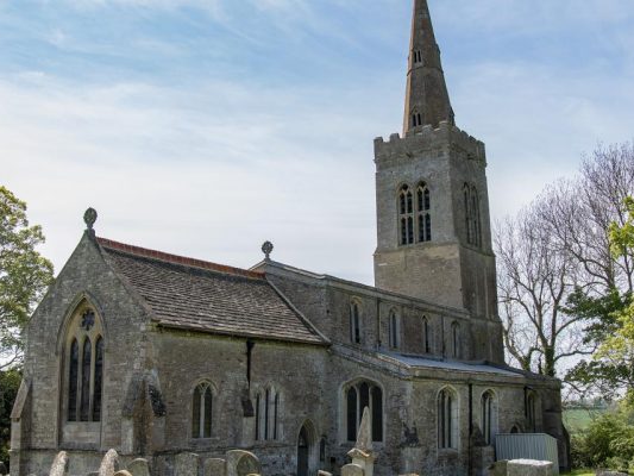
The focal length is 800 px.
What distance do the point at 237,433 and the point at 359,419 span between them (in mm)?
4685

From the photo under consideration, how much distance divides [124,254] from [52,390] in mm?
4369

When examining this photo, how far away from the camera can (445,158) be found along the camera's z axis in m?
37.6

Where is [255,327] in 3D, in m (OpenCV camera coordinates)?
(-1.86, 2.69, 23.87)

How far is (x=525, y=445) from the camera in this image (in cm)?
2815

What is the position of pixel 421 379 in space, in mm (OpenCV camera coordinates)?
(3264, 4404, 25086)

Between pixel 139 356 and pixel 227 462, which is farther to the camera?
pixel 139 356

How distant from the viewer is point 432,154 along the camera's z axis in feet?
125

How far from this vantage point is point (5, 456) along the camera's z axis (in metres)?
32.1

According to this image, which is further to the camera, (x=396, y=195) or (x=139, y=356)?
(x=396, y=195)

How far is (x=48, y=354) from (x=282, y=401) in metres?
6.99

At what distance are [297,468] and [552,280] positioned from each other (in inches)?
798

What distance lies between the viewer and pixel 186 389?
69.3 ft

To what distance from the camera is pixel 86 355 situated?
22.0 m

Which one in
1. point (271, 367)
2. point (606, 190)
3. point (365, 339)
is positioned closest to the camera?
point (271, 367)

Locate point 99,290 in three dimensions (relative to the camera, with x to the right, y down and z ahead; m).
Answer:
(-5.98, 1.45, 21.70)

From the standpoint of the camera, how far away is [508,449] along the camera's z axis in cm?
2830

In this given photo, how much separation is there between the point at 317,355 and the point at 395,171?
15.5 m

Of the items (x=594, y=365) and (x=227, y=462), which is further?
(x=594, y=365)

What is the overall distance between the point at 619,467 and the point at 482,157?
16635 millimetres

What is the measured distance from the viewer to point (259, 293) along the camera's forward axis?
27303mm

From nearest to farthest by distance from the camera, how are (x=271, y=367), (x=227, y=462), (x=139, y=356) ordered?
(x=227, y=462) < (x=139, y=356) < (x=271, y=367)

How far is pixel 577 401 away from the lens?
40611 mm
